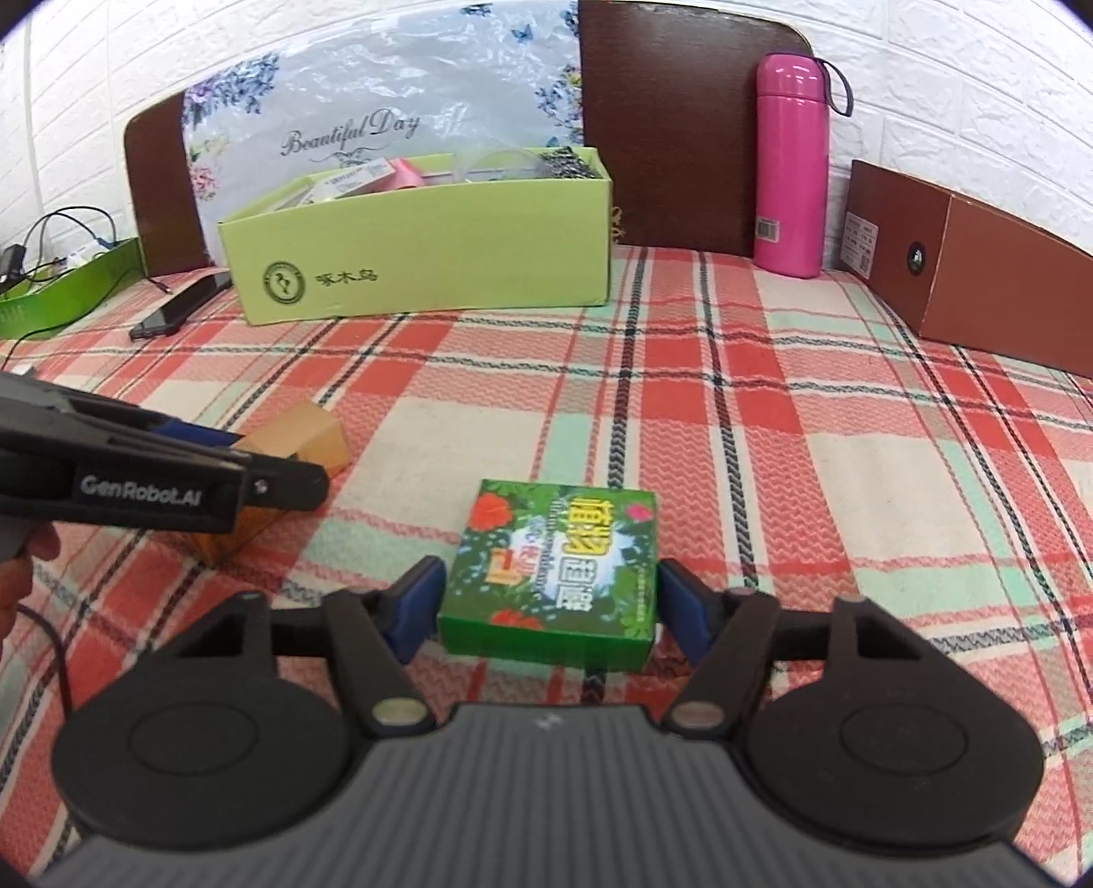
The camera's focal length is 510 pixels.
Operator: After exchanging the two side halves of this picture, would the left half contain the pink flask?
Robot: yes
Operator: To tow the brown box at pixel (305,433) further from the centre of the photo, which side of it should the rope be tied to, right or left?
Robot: left
